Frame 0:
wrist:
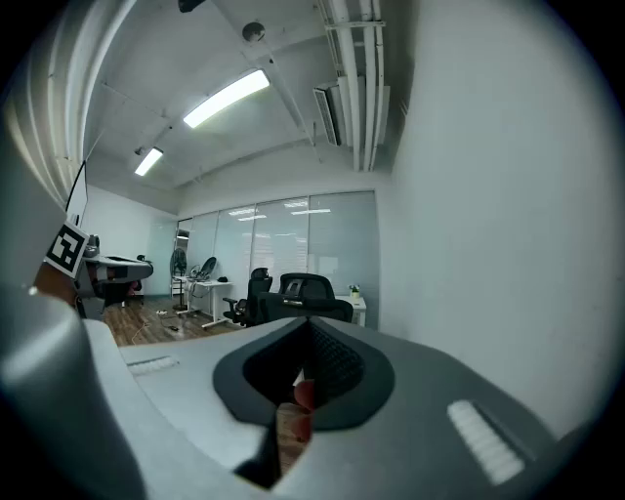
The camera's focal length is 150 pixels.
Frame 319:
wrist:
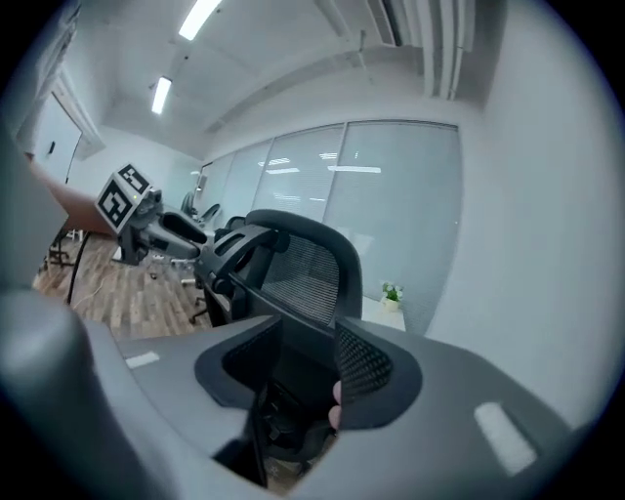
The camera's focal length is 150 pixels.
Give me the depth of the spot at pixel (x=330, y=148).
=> It's roughly 1.33 m from the lens.
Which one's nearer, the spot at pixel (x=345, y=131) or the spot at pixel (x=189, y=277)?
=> The nearer one is the spot at pixel (x=345, y=131).
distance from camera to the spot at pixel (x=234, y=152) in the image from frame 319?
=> 2.33 m or so.
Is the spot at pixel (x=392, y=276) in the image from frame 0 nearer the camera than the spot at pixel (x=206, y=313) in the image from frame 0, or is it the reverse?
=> Going with the spot at pixel (x=392, y=276) in the image from frame 0.
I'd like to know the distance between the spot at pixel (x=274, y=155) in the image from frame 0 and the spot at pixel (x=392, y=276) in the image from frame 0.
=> About 3.10 m.
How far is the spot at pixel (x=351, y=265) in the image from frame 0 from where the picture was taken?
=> Maybe 2.08 m.
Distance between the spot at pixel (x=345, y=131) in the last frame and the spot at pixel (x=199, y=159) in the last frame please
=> That's roughly 4.18 m.
